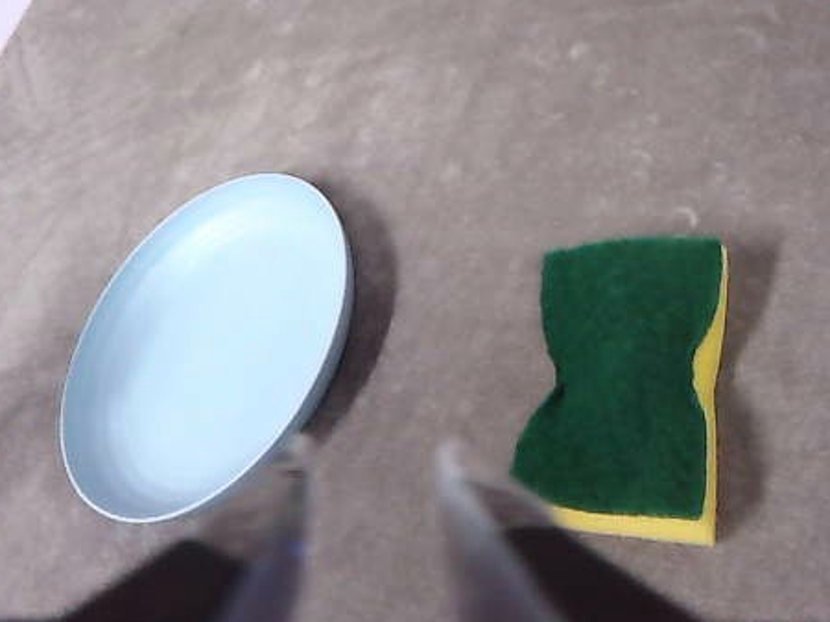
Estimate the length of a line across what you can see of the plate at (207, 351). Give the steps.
Real span ≈ 20.5 cm
Opposite edges: (72, 482), (337, 217)
Span in the image = sqrt((337 - 72)^2 + (482 - 217)^2) = 375 px
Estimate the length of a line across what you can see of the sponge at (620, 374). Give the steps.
Real span ≈ 10.2 cm
Opposite edges: (612, 532), (627, 240)
Span in the image = sqrt((627 - 612)^2 + (532 - 240)^2) = 292 px
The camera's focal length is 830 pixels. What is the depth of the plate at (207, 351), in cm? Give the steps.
Depth = focal length * real span / span in the image = 830 * 20.5 / 375 = 45.4 cm
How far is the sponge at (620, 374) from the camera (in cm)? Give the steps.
Depth = focal length * real span / span in the image = 830 * 10.2 / 292 = 29.0 cm
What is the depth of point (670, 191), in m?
0.346
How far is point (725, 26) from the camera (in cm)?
36.9
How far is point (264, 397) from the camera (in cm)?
42.0
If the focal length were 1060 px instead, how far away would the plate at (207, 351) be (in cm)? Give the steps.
Depth = focal length * real span / span in the image = 1060 * 20.5 / 375 = 57.9 cm
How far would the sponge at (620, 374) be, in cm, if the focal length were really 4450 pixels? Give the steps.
Depth = focal length * real span / span in the image = 4450 * 10.2 / 292 = 155.4 cm
